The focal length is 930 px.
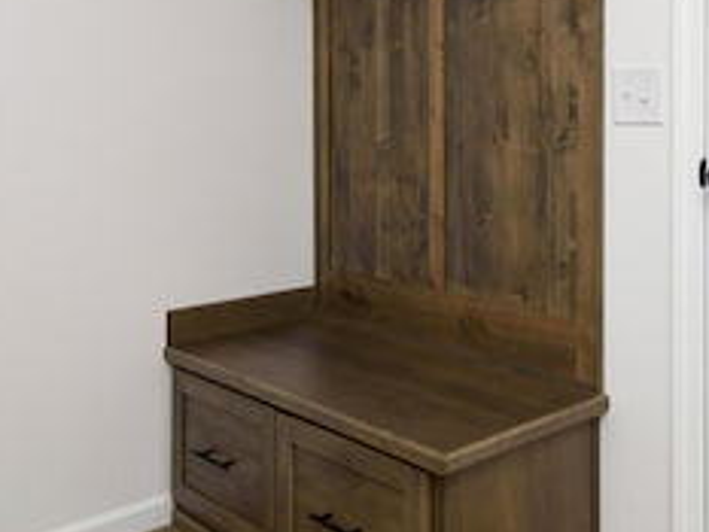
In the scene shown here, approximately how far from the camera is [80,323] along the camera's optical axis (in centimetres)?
240

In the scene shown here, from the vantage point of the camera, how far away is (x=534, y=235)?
2098 millimetres

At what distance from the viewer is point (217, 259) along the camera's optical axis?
2.61 metres

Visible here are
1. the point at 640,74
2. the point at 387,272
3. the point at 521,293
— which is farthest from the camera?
the point at 387,272

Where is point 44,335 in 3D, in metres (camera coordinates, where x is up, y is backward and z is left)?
(-0.15, -2.35, 0.72)

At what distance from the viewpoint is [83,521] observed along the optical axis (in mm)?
2475

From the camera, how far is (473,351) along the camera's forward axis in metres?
2.28

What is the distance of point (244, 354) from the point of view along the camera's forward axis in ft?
8.03

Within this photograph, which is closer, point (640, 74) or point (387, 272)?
point (640, 74)

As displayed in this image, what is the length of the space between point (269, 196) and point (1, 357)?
2.59 ft

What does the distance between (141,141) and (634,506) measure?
4.80ft

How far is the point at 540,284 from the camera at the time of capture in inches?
82.9

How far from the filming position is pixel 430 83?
2.30 metres

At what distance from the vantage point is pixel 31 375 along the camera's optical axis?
2.35 m

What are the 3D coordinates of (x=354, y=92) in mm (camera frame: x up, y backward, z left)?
(490, -2574, -5)

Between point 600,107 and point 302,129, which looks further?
point 302,129

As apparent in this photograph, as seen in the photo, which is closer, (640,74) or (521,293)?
(640,74)

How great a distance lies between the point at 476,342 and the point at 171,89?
102 cm

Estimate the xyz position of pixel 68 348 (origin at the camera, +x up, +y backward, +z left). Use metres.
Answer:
(-0.18, -2.39, 0.67)

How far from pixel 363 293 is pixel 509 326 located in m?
0.56

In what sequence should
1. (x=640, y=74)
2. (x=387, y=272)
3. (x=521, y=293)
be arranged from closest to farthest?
(x=640, y=74)
(x=521, y=293)
(x=387, y=272)

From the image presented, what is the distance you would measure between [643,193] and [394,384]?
0.70 metres

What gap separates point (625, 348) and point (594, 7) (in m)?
0.72
